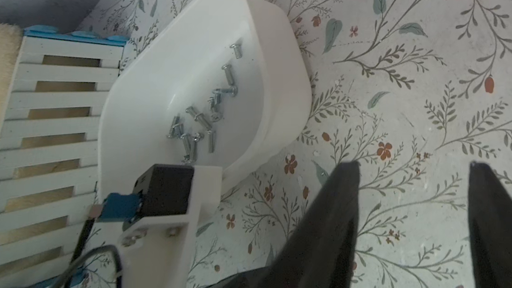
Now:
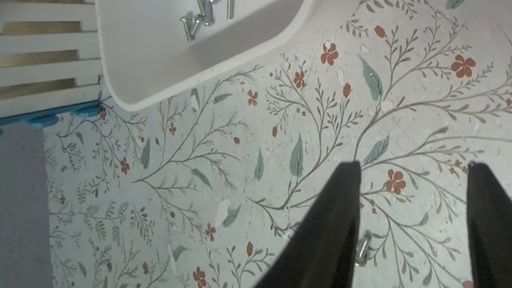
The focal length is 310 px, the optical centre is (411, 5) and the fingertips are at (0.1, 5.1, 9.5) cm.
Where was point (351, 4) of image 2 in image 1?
[302, 119]
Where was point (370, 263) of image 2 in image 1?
out of view
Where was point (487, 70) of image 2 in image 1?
[400, 149]
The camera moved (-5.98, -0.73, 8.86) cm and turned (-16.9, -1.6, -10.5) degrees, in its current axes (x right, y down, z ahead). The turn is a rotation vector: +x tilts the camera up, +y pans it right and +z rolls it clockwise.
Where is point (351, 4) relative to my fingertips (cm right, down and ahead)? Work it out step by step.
Match in image 1: (302, 119)
Lens distortion: small
Corrected for the turn = (302, 119) rotated by (16.9, 1.6, 10.5) degrees = (307, 3)
Parallax in x = 307 - 351 = -44 px
Pixels from centre = 307 - 411 = -104 px
Depth = (focal length * move right - pixels from centre * move ahead) / parallax = (310 * (-5.98) - (-104) * 8.86) / (-44) = (-1853.8 - (-921.44)) / (-44) = -932.36 / (-44) = 21.2 cm
Right of the camera = (x - centre x) * depth / focal length = (351 - 411) * 21.2 / 310 = -4.1 cm
Down from the camera = (y - centre y) * depth / focal length = (4 - 5) * 21.2 / 310 = -0.1 cm
From the fingertips = (right, down, depth) - fingertips = (-4.1, -0.1, 21.2) - (0.1, 5.1, 9.5) = (-4.2, -5.2, 11.7) cm
Between the fingers? no
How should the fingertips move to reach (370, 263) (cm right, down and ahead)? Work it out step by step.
Match in image 1: out of view, so can't triangulate
Depth by eye: about 21.5 cm
Right of the camera: about -2.9 cm
Down from the camera: about 16.7 cm
From the fingertips = (right, down, depth) - fingertips = (-2.9, 16.7, 21.5) - (0.1, 5.1, 9.5) = (-3.0, 11.6, 12.0) cm
Between the fingers? no
